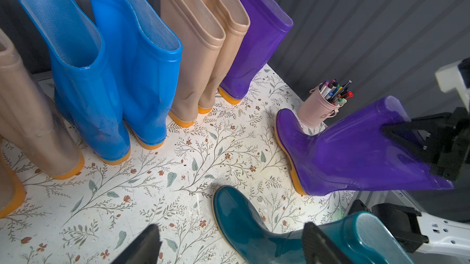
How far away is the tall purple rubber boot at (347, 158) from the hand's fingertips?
approx 37.2 centimeters

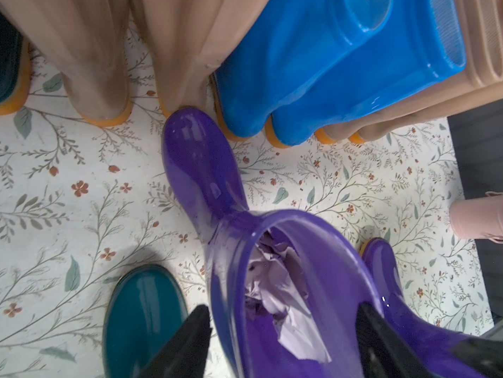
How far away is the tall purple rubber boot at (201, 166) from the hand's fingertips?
approx 20.6 centimeters

